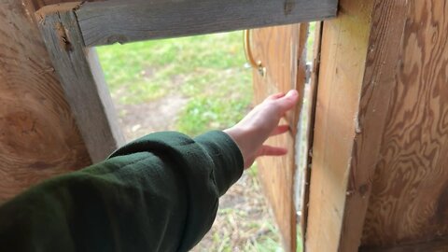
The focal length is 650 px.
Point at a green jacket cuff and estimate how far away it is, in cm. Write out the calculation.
Position in the image: (223, 159)
Edge pixels: (213, 131), (232, 184)
Apparent span = √((232 - 213)² + (184 - 131)²) = 56 px
Real span ≈ 8.5 cm
Depth = focal length · real span / apparent span = 650 · 8.5 / 56 = 98.7 cm
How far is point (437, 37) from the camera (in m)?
1.017
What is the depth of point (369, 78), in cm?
100.3
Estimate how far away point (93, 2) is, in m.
0.912
